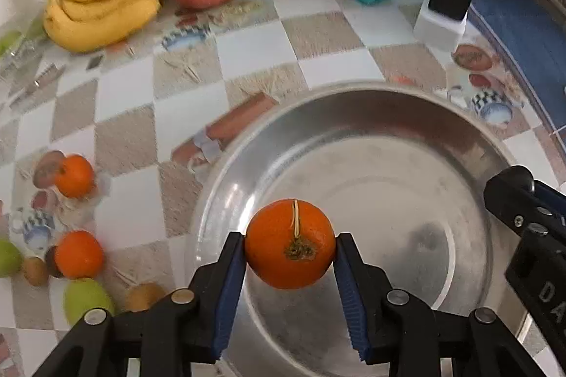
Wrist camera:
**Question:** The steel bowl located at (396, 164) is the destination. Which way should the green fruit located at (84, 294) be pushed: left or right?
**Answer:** right

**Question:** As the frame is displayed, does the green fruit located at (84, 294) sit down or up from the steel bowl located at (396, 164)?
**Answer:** down

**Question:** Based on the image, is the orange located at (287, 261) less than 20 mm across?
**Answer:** no

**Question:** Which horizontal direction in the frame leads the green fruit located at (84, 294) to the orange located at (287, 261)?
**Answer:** right

